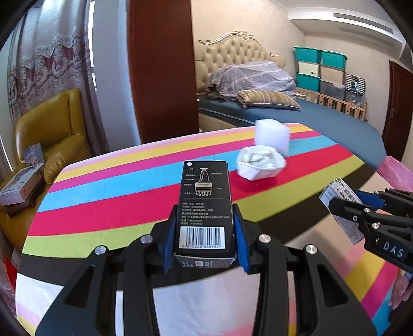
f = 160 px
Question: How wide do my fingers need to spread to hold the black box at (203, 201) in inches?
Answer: Maybe 1.5 in.

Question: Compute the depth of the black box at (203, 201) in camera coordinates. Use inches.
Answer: I'd estimate 4.5 in.

